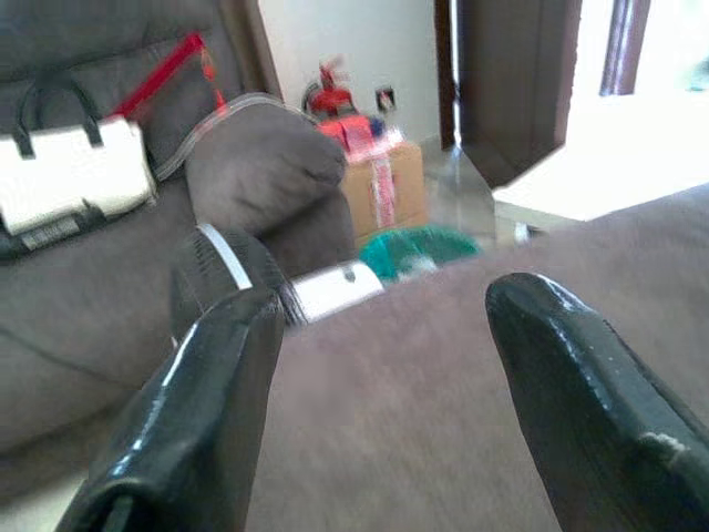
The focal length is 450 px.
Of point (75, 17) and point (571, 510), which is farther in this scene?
point (75, 17)

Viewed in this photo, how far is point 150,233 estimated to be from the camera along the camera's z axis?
0.838m

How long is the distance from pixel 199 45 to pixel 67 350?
0.696 m

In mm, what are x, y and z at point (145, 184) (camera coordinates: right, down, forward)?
(-448, -165, 954)

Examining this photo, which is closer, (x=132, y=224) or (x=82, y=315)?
(x=82, y=315)

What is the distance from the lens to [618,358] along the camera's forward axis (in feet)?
0.215

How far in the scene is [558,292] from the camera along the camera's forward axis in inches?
3.34

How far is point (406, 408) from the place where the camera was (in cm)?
28.1

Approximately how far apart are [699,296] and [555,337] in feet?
1.152

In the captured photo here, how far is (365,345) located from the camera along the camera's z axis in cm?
32.2

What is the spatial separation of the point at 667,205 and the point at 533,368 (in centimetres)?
46.4

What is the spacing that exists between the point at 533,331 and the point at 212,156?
84.1cm

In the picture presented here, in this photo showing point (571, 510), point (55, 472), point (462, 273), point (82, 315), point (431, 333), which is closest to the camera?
point (571, 510)

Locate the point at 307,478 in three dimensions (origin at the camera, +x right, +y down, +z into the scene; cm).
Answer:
(-2.8, 13.1, 26.8)

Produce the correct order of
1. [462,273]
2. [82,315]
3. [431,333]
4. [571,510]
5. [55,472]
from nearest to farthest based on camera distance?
[571,510], [431,333], [462,273], [82,315], [55,472]

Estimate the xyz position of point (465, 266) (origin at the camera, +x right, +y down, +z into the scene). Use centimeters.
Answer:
(9.8, 0.5, 39.0)

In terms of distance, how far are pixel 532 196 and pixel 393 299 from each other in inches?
26.14

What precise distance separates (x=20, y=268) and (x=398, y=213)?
30.57 inches

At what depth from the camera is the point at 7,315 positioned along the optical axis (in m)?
0.719

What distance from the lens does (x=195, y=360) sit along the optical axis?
0.066 m

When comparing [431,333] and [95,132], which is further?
[95,132]

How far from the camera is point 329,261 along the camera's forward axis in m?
0.851

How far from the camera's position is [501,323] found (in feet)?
0.319
